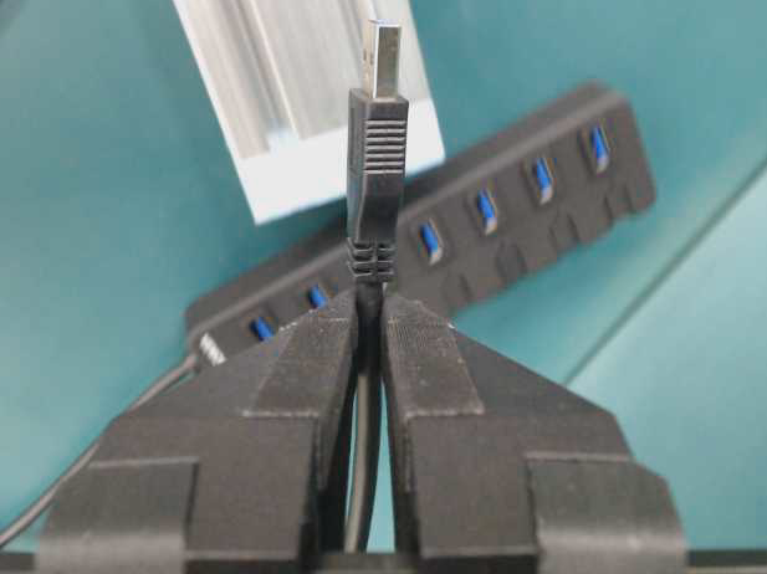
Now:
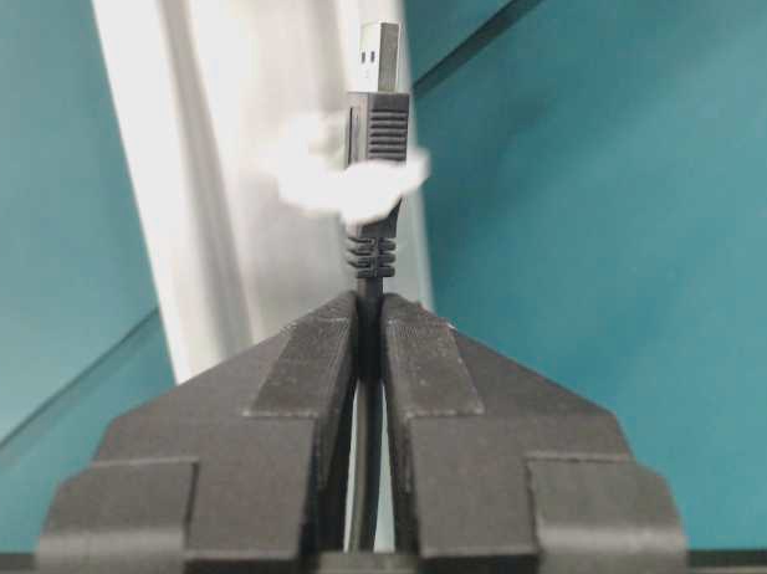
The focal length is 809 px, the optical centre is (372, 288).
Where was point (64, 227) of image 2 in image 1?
out of view
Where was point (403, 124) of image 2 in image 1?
moved
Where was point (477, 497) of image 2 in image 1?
on the gripper
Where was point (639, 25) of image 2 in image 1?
out of view
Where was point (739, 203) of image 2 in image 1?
out of view
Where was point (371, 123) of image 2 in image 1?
moved
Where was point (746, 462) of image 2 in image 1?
out of view
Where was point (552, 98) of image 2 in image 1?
out of view
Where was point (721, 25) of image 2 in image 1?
out of view
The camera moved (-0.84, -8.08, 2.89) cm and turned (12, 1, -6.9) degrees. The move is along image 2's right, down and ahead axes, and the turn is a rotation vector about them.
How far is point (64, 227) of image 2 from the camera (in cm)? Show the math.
In image 1: out of view, so can't triangulate
Depth by eye: about 19.4 cm
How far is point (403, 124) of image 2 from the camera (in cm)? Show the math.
In image 1: it moved, so can't triangulate
Depth by eye: about 14.4 cm
